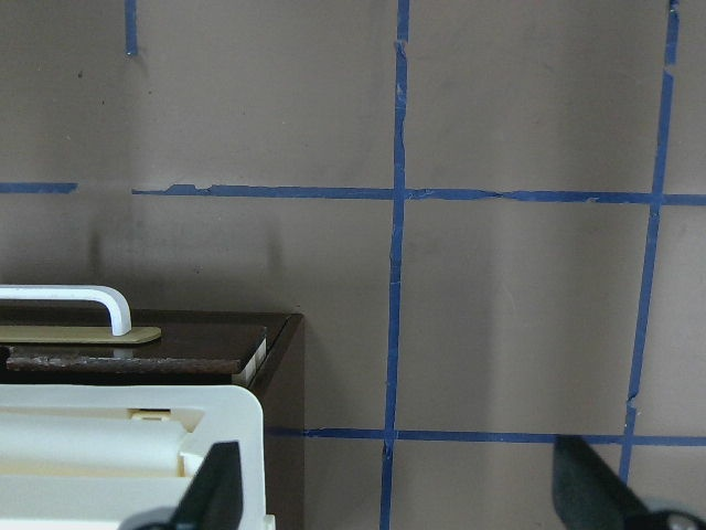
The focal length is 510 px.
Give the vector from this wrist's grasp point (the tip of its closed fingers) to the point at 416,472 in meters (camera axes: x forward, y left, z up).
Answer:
(0.360, -0.050, -0.152)

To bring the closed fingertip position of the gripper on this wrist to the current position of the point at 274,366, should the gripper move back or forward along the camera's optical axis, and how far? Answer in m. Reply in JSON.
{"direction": "forward", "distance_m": 0.187}

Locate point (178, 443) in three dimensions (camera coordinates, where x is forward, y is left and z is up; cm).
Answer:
(22.7, 7.8, -7.9)

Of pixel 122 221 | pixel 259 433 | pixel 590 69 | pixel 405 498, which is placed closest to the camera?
pixel 259 433

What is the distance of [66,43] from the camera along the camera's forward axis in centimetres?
46.4

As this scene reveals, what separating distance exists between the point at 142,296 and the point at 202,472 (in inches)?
16.10

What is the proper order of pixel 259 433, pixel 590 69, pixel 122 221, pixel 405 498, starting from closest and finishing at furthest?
pixel 259 433, pixel 590 69, pixel 122 221, pixel 405 498

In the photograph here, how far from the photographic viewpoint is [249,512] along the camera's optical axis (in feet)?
0.87

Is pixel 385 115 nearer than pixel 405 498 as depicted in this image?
Yes

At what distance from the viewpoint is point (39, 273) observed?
0.50 meters

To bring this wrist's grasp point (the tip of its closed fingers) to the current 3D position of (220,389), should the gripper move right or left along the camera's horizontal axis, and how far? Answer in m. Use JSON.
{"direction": "left", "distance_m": 0.085}

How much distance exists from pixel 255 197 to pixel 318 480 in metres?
0.29

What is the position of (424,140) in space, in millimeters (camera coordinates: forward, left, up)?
(470, -63, 114)

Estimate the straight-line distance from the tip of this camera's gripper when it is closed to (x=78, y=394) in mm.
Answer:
196

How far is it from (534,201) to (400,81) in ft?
0.54

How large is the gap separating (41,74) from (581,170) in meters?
0.50

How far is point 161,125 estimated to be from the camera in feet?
1.55

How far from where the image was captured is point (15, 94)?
472mm

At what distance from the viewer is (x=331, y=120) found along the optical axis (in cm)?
46.9

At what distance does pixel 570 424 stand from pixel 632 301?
0.442ft

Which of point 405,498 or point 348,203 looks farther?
point 405,498

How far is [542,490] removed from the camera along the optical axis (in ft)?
1.71

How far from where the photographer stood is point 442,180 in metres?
0.47

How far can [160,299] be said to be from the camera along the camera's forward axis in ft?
1.64

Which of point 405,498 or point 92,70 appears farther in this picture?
point 405,498

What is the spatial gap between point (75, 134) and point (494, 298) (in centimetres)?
42.3

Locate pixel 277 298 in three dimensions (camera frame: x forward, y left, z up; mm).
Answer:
(496, 75, -32)
